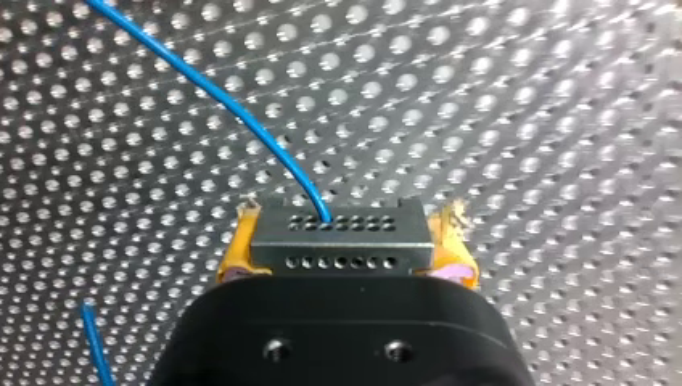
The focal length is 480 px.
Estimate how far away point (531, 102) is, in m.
0.26
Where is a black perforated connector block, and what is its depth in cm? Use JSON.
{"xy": [375, 242], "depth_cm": 10.8}
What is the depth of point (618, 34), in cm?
23.9
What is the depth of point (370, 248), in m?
0.11
